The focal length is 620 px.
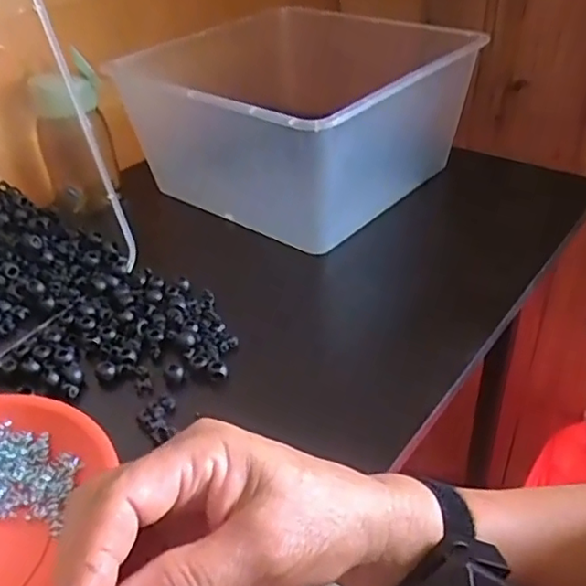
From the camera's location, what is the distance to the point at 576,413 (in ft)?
3.294

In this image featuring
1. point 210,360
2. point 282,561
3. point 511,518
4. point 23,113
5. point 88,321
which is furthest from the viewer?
point 23,113

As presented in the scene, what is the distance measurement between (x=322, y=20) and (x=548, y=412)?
0.705 m

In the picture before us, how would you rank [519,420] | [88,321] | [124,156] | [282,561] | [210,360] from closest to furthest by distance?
[282,561], [210,360], [88,321], [124,156], [519,420]

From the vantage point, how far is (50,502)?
0.377 m

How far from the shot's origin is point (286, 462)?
242 millimetres

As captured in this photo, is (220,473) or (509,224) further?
(509,224)

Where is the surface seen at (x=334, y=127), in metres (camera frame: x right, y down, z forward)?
(0.032, -0.129, 0.486)

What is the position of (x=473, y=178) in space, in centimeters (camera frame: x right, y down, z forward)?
(21.1, -13.4, 72.5)

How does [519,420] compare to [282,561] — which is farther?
[519,420]

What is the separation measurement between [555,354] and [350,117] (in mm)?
618

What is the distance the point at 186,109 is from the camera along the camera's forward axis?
0.567 m

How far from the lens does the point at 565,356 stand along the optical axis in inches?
37.37

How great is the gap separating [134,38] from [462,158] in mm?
410

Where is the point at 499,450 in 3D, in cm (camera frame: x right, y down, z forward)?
(35.7, 27.1, 105.8)

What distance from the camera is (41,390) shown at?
1.508ft

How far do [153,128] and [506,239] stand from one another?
16.97 inches

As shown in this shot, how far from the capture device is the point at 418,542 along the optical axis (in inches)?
10.43

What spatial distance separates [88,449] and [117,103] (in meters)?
0.401

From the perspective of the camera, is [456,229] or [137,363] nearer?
[137,363]

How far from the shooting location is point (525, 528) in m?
0.301

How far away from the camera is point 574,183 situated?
0.691 m

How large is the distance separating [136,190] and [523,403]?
2.308 ft
